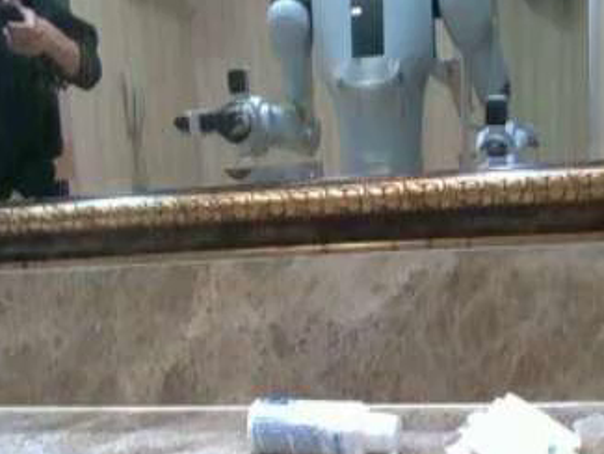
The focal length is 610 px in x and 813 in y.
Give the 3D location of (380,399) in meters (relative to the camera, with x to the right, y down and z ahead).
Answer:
(0.082, 0.134, 0.619)

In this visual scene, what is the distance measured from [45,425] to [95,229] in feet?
0.557

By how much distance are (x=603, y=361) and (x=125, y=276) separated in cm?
50.5

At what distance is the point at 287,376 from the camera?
0.648 meters

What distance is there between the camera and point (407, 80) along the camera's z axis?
138.8cm

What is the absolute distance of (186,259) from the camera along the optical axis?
671mm

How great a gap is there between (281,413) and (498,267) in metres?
0.232

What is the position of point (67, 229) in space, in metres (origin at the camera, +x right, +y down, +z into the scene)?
(-0.245, 0.004, 0.698)

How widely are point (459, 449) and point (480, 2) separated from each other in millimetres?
1027

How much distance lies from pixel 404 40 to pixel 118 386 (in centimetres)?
90.7

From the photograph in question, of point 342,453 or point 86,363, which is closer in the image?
point 342,453

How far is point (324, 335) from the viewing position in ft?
2.074

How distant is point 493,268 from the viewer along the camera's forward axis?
1.878 feet

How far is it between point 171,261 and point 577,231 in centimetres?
41.9

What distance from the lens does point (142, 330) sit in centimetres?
69.5

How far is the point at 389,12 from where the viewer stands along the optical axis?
1365mm

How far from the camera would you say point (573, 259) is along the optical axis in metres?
0.548

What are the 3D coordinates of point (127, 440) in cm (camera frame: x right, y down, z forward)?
(-17.2, 16.1, 63.4)

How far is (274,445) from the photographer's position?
548 mm
